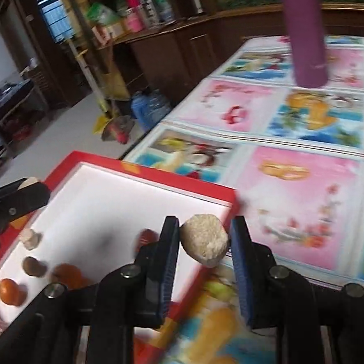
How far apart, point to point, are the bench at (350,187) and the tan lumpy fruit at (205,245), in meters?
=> 0.17m
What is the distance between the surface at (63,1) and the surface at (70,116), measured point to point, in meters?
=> 1.64m
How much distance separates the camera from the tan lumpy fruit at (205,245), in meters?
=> 0.12m
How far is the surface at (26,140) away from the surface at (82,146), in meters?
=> 1.64m
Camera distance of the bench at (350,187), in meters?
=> 0.21m
